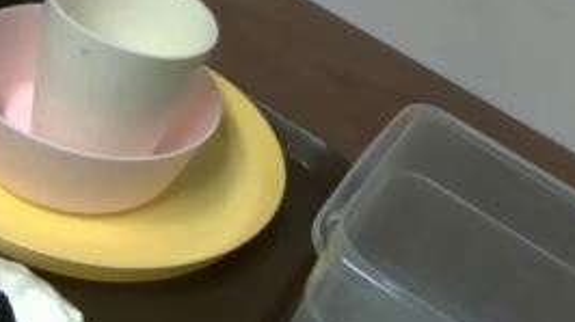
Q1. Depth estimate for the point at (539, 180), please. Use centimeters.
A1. 29.7 centimeters

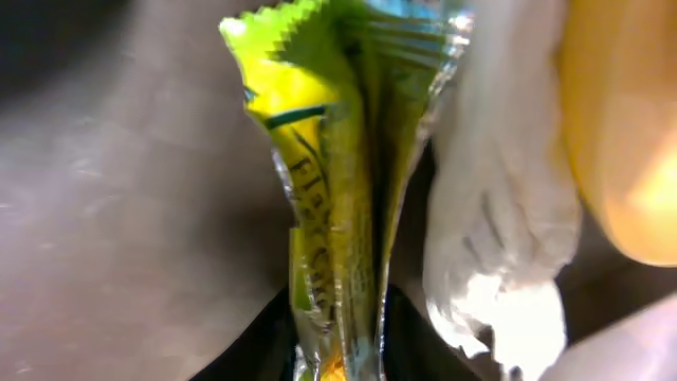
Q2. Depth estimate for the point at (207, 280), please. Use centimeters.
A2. 8.5 centimeters

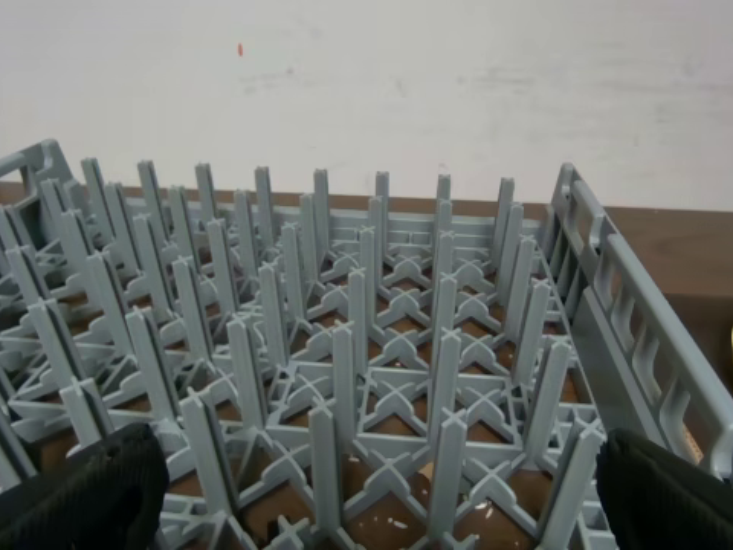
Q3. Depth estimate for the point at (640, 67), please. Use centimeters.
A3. 51.8 centimeters

